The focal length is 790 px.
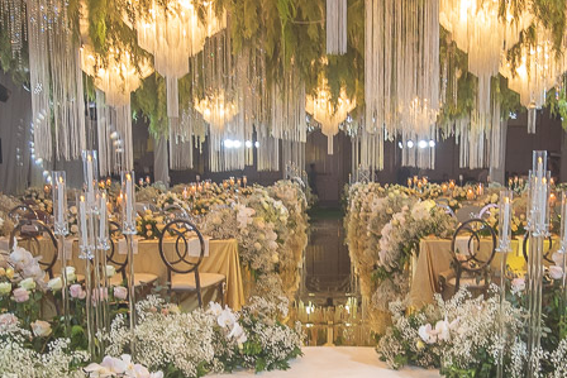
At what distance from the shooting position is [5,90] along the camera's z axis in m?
13.4

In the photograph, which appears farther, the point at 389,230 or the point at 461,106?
the point at 461,106

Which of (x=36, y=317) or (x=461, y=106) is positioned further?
(x=461, y=106)

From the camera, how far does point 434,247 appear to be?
5.88 m

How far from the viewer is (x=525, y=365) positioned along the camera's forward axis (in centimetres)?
306

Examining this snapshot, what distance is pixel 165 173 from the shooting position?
18.8m

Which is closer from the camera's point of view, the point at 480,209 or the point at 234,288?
the point at 234,288

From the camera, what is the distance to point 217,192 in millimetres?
9950

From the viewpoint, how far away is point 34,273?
3.03 m

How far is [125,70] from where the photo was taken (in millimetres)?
5857

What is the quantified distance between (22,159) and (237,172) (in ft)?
18.1

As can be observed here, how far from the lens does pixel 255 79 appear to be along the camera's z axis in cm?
739

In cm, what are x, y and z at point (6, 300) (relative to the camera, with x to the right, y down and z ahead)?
(-100, 41, 291)

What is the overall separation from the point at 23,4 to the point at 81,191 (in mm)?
2568

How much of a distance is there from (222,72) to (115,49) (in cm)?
181

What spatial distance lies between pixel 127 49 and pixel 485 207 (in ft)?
10.0

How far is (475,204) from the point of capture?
26.6 ft

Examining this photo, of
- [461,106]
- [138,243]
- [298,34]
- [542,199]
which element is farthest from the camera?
[461,106]

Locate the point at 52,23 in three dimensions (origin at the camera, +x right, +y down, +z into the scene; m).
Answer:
(-1.29, -0.92, 4.67)

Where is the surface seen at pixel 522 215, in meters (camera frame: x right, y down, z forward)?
(2.03, 0.23, 6.57)

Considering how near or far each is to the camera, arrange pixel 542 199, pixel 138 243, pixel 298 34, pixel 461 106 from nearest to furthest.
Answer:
pixel 542 199, pixel 138 243, pixel 298 34, pixel 461 106

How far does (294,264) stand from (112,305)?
176 inches

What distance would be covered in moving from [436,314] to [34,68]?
2.66 m
